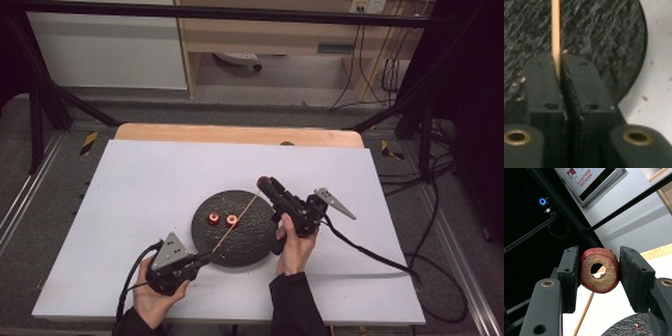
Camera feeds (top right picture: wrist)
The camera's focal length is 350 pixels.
**Question:** Depth of the spot at pixel (539,38) from the viewer (centimeters)?
**Answer:** approx. 20 cm

**Question:** How far does the camera sit from the spot at pixel (620,133) (centimeters)?
**Answer:** approx. 8 cm

**Question:** Let me know whether the spot at pixel (550,29) is farther from the camera than 40 cm. Yes or no?
**Answer:** no

**Question:** From where the camera sits, does the spot at pixel (512,145) lie nearer than the spot at pixel (542,75)? Yes or no?
**Answer:** yes

**Question:** Between the spot at pixel (569,7) and the spot at pixel (555,125), what's closest to the camera?
**Answer:** the spot at pixel (555,125)

**Question:** If you stretched a string from the spot at pixel (620,133) straight to the spot at pixel (569,7), how long would it be (centimeters)?
**Answer:** approx. 16 cm

